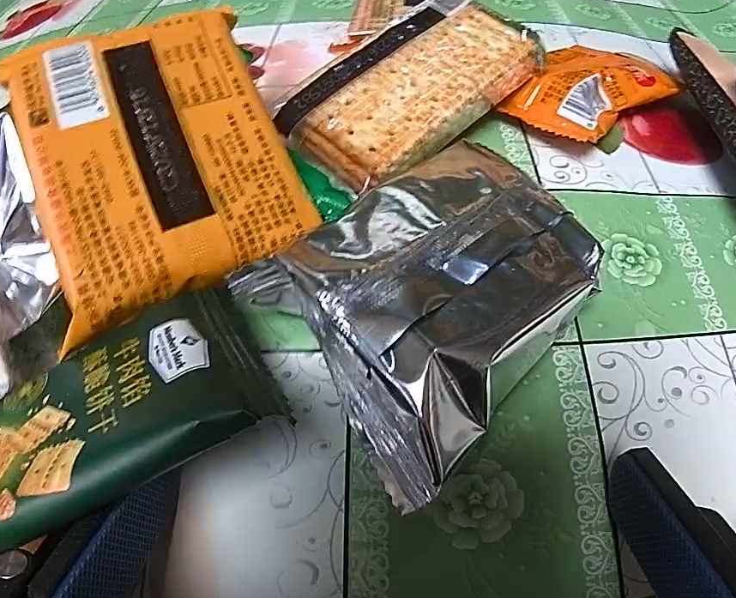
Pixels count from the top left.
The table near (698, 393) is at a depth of 4.8 in.
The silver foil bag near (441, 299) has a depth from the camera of 4.4 in.
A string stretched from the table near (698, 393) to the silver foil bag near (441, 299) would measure 3.1 in.
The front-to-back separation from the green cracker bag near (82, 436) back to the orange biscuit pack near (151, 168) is 1.3 in.
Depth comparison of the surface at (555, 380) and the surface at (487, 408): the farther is the surface at (555, 380).
